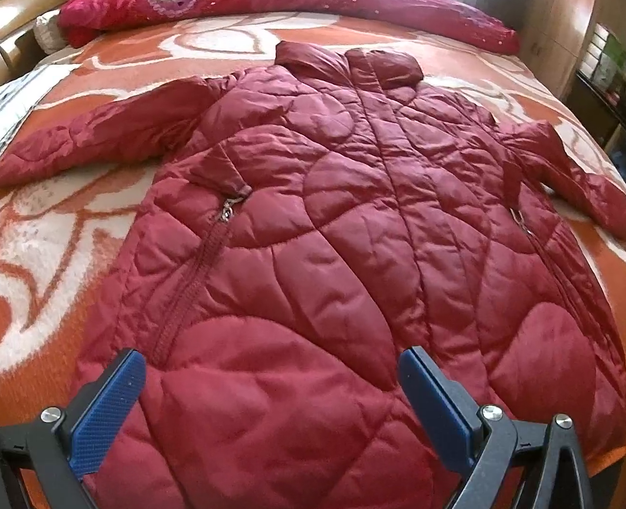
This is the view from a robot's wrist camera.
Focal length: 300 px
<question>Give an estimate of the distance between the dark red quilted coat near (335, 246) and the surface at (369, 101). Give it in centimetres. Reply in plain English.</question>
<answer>My estimate is 25.3 cm.</answer>
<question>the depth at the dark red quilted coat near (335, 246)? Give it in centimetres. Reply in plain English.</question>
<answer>I'd estimate 21.9 cm.</answer>
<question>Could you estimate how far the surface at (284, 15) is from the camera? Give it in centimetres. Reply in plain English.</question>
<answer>Roughly 72.5 cm.</answer>
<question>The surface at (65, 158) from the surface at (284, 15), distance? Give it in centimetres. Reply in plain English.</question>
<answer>Around 80.8 cm.</answer>
